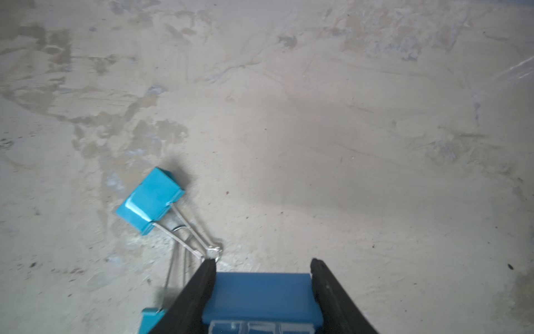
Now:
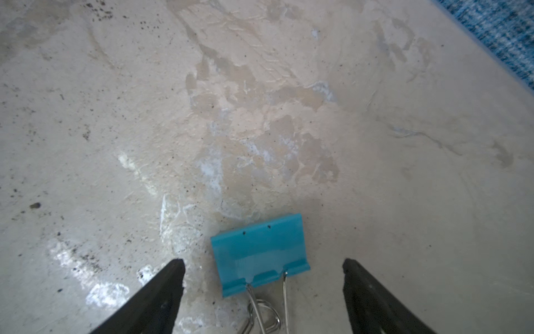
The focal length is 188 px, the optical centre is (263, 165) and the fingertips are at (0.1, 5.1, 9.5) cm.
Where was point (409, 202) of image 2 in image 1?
[240, 114]
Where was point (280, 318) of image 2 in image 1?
[193, 229]
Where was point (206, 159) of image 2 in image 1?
[107, 178]
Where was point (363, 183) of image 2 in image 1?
[206, 124]
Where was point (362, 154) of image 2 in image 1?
[196, 108]
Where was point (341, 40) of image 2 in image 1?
[149, 53]
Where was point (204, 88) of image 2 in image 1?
[85, 141]
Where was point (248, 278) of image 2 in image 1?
[152, 218]
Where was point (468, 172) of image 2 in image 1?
[270, 69]
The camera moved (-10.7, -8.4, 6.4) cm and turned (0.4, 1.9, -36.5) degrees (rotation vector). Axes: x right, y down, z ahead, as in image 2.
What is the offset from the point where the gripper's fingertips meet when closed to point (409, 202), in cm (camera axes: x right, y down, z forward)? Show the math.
Same point in image 1: (240, 114)
Lens distortion: small
Corrected for the turn = (240, 114) rotated by (-0.4, -1.9, 36.5) degrees = (269, 110)
Parallax in x = 269 − 409 = -140 px
Pixels from centre = 269 − 263 = 6 px
Depth = (focal length × move right − pixels from centre × move ahead) / parallax = (188 × (-10.7) − 6 × 6.4) / (-140) = (-2011.6 − 38.4) / (-140) = -2050 / (-140) = 14.6 cm
Right of the camera ≈ 11.4 cm
Down from the camera ≈ 2.7 cm
From the fingertips = (right, down, depth) − fingertips = (11.4, 2.7, 14.6) − (0.1, 5.1, 9.5) = (11.3, -2.4, 5.1) cm
Between the fingers? no
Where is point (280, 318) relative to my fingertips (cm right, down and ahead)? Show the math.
Same point in image 1: (193, 229)
Lens distortion: small
Corrected for the turn = (193, 229) rotated by (-0.4, -1.9, 36.5) degrees = (161, 174)
Parallax in y = 174 − 318 = -144 px
Pixels from centre = 174 − 165 = 9 px
Depth = (focal length × move down − pixels from centre × move ahead) / parallax = (188 × (-8.4) − 9 × 6.4) / (-144) = (-1579.2 − 57.6) / (-144) = -1636.8 / (-144) = 11.4 cm
Right of the camera ≈ 1.0 cm
Down from the camera ≈ 8.7 cm
From the fingertips = (right, down, depth) − fingertips = (1.0, 8.7, 11.4) − (0.1, 5.1, 9.5) = (0.9, 3.6, 1.9) cm
Between the fingers? no
